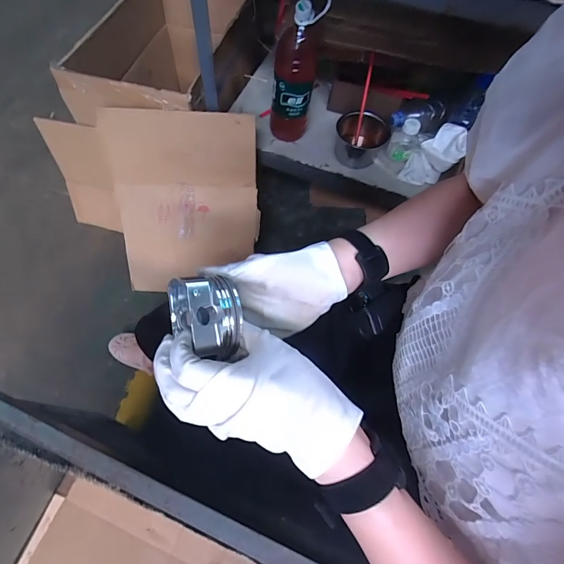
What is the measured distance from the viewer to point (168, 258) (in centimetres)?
106.7

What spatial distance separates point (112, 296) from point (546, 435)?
114.4 centimetres

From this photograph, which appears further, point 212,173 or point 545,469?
point 212,173

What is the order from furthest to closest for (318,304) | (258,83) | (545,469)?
(258,83) → (318,304) → (545,469)

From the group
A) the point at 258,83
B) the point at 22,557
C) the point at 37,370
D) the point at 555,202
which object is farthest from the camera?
the point at 258,83

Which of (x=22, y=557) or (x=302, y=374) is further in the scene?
(x=22, y=557)

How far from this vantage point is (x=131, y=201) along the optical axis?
956 mm

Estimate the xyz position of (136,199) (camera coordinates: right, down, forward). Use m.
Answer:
(-0.412, -0.233, 0.954)

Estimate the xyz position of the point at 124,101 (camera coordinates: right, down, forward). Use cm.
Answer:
(-38.8, -44.2, 82.4)

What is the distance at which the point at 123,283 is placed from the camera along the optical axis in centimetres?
113.3

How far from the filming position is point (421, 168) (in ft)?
3.022

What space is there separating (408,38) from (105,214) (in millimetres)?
1039

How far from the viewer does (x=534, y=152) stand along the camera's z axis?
0.834 feet

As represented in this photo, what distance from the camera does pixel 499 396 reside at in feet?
0.733

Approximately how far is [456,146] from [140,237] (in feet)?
2.892

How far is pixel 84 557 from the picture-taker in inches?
31.63

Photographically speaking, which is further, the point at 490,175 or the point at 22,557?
the point at 22,557

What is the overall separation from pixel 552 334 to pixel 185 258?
1006mm

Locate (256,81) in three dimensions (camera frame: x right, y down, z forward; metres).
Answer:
(-0.081, -0.626, 1.072)

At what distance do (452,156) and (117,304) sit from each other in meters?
1.045

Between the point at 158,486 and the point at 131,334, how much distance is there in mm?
782

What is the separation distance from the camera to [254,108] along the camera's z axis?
1058 millimetres

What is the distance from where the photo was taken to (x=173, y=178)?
0.933 metres
